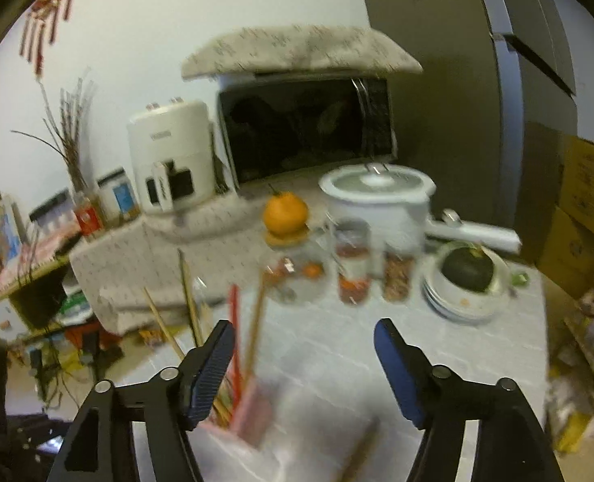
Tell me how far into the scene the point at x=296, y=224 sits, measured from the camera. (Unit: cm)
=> Maybe 41.9 cm.
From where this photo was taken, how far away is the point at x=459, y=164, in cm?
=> 61.2 cm.
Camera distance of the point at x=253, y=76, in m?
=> Depth: 0.467 m.
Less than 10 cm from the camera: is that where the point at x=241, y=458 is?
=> No
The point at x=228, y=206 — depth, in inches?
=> It's about 24.8 in away.
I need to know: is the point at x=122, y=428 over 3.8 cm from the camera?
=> Yes
